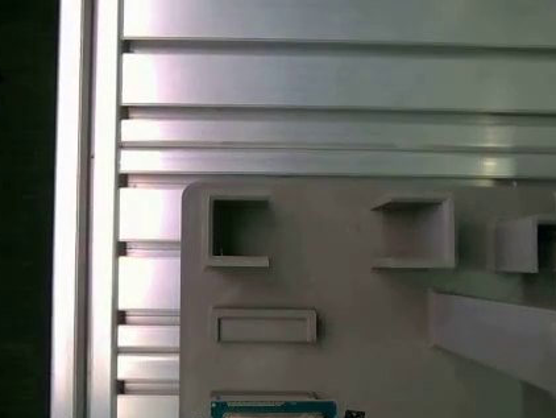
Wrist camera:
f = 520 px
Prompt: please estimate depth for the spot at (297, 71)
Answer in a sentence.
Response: The distance between the lens and the spot at (297, 71) is 31.7 cm.

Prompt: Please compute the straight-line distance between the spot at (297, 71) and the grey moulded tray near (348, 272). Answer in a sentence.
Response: A straight line from the spot at (297, 71) to the grey moulded tray near (348, 272) would be 12.2 cm long.

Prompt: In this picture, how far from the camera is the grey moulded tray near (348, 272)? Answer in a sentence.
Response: The distance between the lens and the grey moulded tray near (348, 272) is 30.1 cm.

